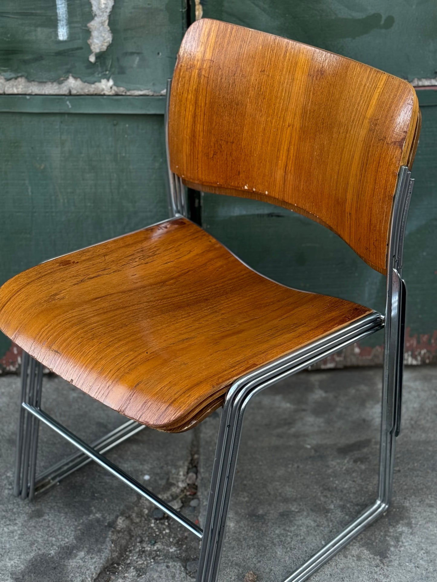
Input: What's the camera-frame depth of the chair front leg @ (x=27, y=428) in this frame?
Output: Around 197.6 centimetres.
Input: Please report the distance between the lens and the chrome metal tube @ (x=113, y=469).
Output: Around 177.9 centimetres.
